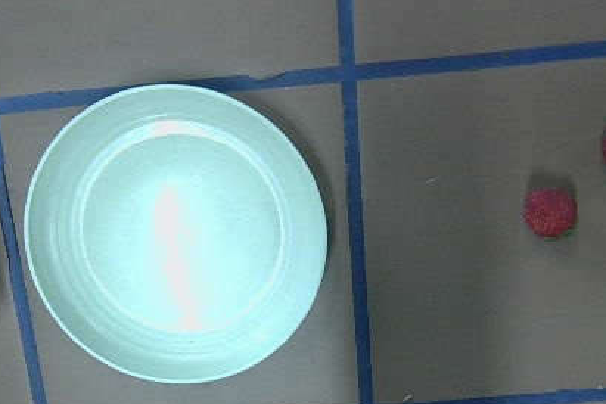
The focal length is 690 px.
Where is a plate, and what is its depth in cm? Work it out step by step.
Position in the image: (176, 233)
Edges: (30, 185), (321, 282)
Span in the image = sqrt((321 - 30)**2 + (282 - 185)**2) = 307 px
Real span ~ 19.7 cm
Distance = focal length * real span / span in the image = 690 * 19.7 / 307 = 44.3 cm
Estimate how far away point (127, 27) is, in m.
0.439
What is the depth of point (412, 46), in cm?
43.7
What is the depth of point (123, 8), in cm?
43.6
